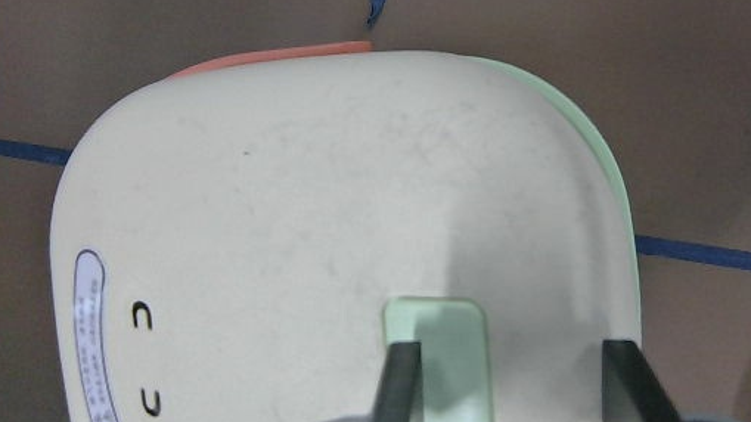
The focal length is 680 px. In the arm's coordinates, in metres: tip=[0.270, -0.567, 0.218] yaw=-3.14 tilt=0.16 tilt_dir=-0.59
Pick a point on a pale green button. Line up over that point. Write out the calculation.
Pale green button: pixel (437, 347)
Where the gripper would land: (513, 381)
Offset right in the image ≈ -0.017 m
Offset up in the image ≈ 0.008 m
Image right, in the arm's axes = (cos(yaw), sin(yaw)) = (cos(-3.14), sin(-3.14)) = (-1.000, -0.002)
Image up, in the arm's axes = (-sin(yaw), cos(yaw)) = (0.002, -1.000)
Move = offset right · image right + offset up · image up = -0.017 · (-1.000, -0.002) + 0.008 · (0.002, -1.000) = (0.017, -0.008) m
Goal = tip + move = (0.270, -0.567) + (0.017, -0.008) = (0.287, -0.575) m
Length of the move = √(0.017² + (-0.008)²) = 0.019 m
Lined up already (within 0.02 m)? 0.019 < 0.02, so yes
